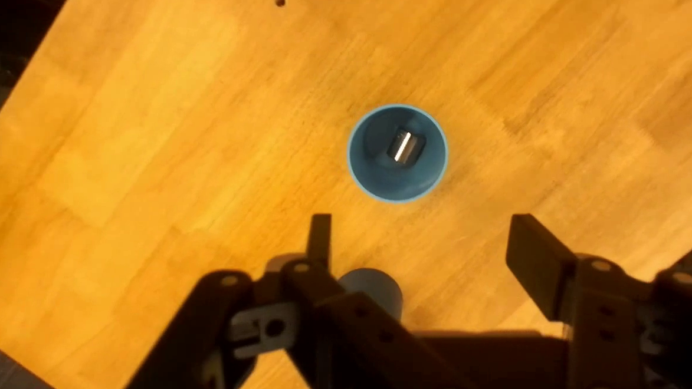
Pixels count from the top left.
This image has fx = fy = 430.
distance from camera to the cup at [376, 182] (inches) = 15.1
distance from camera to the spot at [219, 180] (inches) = 17.4
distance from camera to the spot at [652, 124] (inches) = 15.2
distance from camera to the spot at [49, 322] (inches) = 20.2
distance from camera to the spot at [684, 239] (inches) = 16.2
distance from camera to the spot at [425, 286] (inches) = 17.8
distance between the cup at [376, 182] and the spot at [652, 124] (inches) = 9.9
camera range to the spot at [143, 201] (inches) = 18.0
